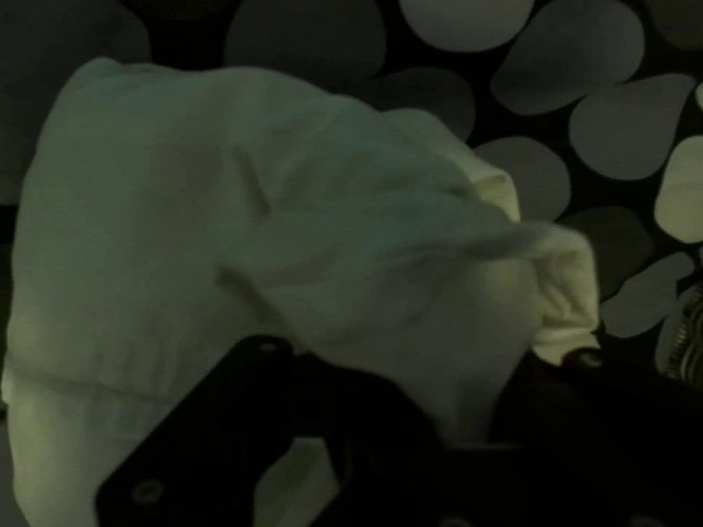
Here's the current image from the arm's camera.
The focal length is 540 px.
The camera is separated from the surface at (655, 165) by 24.3 cm.
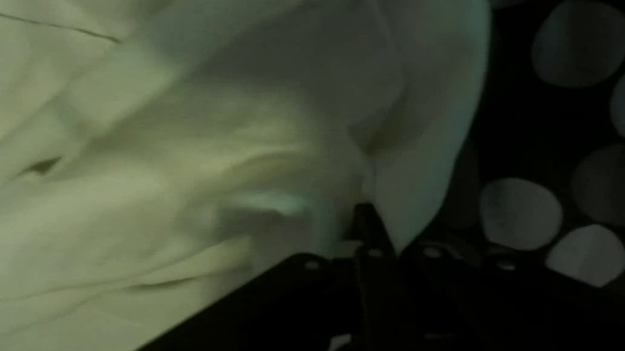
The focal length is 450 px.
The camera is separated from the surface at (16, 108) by 22.6 cm.
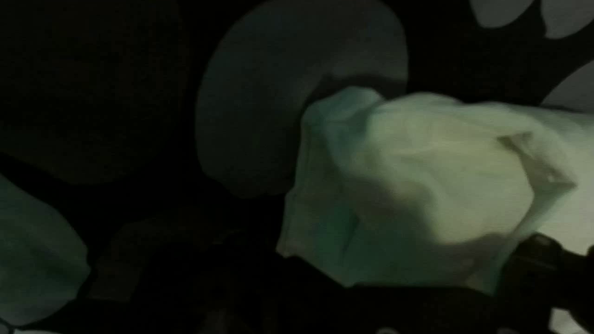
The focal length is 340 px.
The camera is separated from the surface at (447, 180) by 13.2 cm.
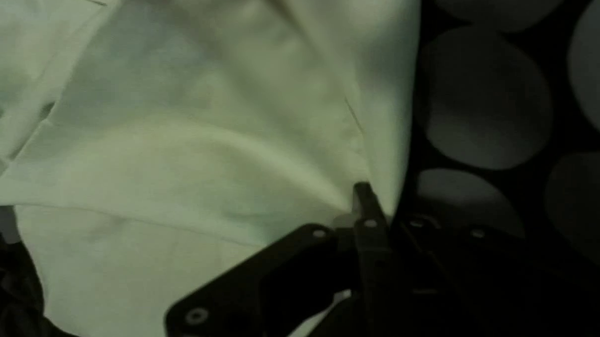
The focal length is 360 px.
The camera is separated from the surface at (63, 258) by 34.1 cm.
